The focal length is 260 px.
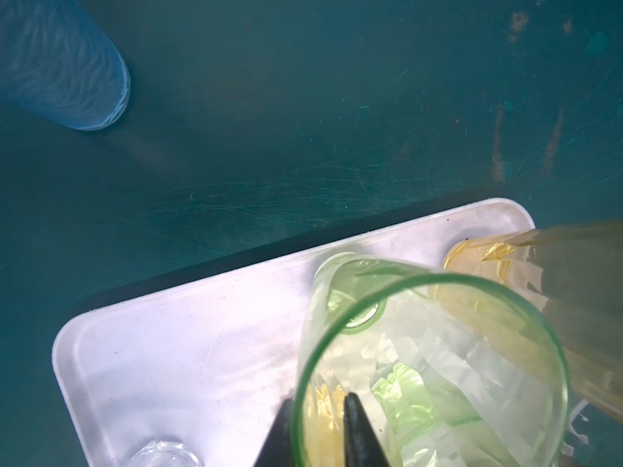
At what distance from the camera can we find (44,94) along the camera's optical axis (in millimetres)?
151

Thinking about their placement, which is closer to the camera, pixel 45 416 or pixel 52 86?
pixel 52 86

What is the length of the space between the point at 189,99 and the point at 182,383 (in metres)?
0.205

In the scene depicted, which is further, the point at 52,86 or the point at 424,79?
the point at 424,79

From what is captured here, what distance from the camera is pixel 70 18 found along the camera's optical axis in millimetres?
157

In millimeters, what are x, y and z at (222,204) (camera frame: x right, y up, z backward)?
(-69, 20, -207)

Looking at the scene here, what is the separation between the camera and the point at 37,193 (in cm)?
20.2

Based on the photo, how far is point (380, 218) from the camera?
0.697 feet

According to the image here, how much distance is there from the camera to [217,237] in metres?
0.207

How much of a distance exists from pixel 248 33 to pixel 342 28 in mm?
70

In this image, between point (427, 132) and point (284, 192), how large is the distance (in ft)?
0.404

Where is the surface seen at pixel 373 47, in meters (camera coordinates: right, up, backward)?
(0.048, 0.132, -0.212)

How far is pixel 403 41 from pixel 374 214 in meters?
0.126

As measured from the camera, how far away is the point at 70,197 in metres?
0.203

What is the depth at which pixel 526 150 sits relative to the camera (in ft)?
0.711

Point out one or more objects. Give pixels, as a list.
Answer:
- tall green glass (427, 364)

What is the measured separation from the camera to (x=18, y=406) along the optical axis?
0.200 meters
